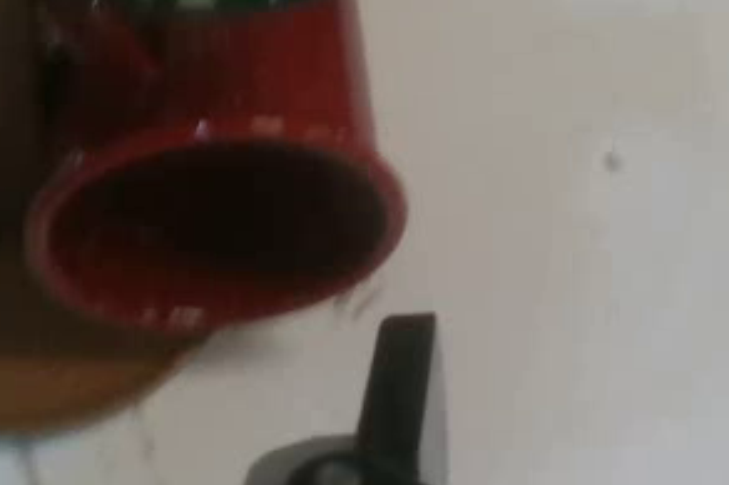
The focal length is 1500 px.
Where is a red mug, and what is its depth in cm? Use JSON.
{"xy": [220, 192], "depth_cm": 46.0}
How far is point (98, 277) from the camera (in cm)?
41.4
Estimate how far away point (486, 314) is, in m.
0.494
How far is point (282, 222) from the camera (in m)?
0.451
